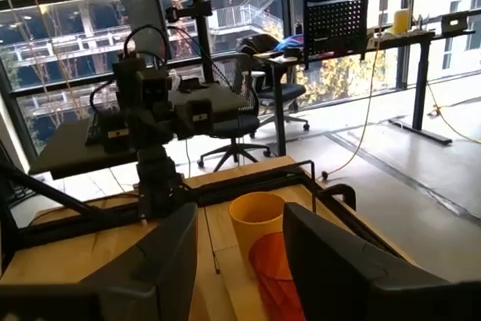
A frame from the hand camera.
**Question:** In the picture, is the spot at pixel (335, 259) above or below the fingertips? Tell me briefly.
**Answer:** In the picture, the spot at pixel (335, 259) is below the fingertips.

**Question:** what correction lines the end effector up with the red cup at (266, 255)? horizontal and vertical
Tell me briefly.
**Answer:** About 5.7 centimeters right and 20.7 centimeters down.

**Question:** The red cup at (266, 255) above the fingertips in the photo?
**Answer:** No.

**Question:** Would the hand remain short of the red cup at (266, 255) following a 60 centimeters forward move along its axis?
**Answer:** no

